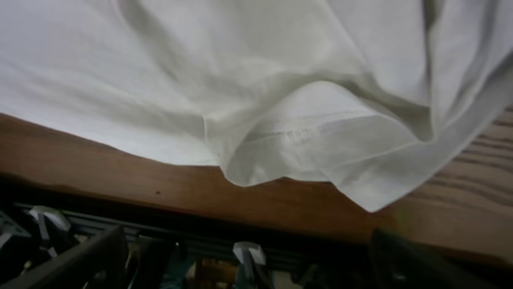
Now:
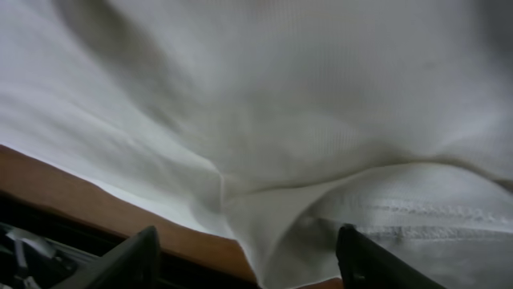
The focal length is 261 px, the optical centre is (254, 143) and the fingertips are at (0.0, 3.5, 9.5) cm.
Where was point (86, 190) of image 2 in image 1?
[98, 158]
